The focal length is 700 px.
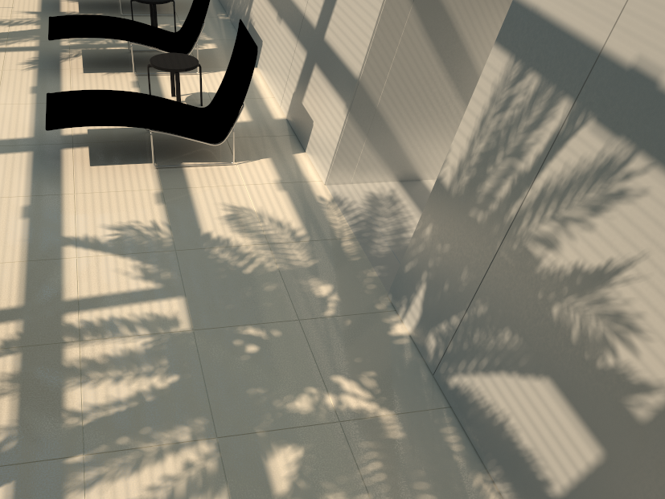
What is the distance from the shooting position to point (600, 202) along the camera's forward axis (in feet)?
12.6

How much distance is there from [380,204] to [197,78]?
12.4ft

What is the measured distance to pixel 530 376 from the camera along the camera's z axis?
13.4 feet

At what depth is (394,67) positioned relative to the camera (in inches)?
277

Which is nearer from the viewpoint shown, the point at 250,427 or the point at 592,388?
the point at 592,388

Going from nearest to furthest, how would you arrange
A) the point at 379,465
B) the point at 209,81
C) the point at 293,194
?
the point at 379,465
the point at 293,194
the point at 209,81

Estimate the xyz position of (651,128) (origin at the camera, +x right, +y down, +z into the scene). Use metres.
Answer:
(1.52, -0.56, 3.62)

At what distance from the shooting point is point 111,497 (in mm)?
3820

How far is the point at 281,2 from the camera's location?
375 inches

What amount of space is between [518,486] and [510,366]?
728 mm

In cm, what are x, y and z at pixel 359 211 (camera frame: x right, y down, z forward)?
(25, -35, 703)

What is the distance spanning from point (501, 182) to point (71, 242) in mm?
3631

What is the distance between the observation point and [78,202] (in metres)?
6.71

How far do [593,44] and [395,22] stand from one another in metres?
2.97

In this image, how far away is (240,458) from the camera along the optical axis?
164 inches

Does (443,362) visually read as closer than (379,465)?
No

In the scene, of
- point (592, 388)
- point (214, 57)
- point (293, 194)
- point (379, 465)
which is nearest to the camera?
point (592, 388)

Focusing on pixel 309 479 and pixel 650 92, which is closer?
pixel 650 92

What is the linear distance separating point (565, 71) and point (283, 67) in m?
5.36

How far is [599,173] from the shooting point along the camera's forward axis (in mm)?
3879

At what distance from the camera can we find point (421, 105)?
730 centimetres

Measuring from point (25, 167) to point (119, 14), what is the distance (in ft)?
17.4

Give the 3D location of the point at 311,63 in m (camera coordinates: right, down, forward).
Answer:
(-0.24, -1.96, 8.22)
